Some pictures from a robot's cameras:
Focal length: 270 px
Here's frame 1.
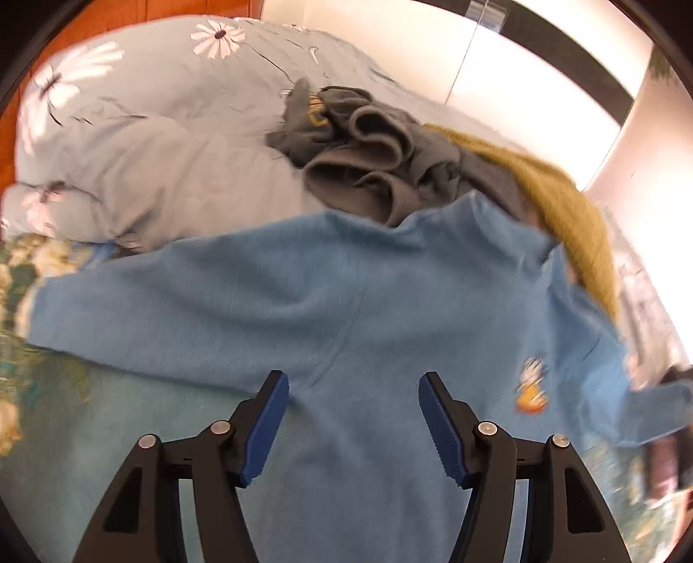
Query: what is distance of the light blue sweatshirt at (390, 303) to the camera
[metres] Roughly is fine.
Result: Roughly 0.18 m from the viewpoint.
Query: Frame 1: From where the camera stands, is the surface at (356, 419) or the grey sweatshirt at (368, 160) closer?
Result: The surface at (356, 419) is closest.
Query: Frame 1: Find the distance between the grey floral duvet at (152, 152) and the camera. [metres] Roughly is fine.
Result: About 0.17 m from the camera.
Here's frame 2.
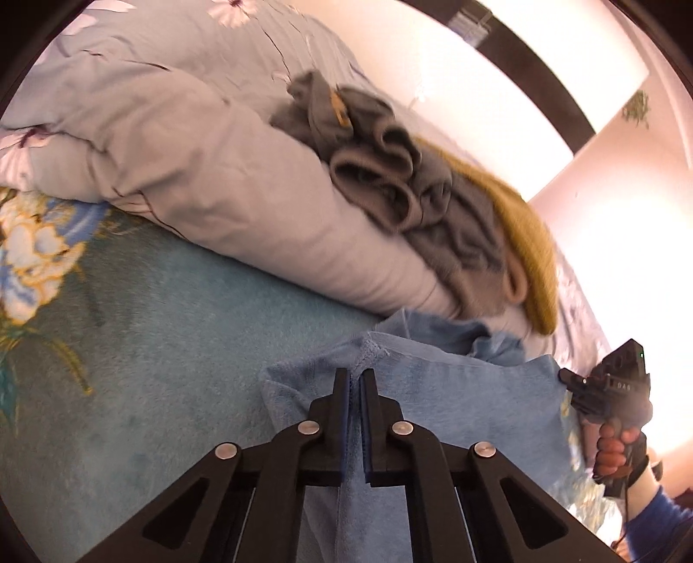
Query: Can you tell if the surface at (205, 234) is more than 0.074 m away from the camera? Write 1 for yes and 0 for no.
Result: 1
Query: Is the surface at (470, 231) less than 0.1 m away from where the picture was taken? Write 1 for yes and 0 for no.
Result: 0
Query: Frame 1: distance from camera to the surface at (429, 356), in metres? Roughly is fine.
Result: I'd estimate 0.17 m.
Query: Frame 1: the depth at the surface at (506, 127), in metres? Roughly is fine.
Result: The depth is 0.99 m.
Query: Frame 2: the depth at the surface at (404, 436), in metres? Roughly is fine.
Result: That's 0.07 m.
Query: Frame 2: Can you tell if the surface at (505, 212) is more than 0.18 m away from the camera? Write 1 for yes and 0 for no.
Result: 1
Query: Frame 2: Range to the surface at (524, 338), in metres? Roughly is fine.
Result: Looks like 0.31 m.
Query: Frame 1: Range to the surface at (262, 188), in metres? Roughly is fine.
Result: Approximately 0.20 m.
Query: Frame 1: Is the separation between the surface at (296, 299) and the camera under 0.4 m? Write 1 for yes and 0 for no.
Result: 1
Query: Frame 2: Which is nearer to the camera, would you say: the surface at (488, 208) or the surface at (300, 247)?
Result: The nearer one is the surface at (300, 247).
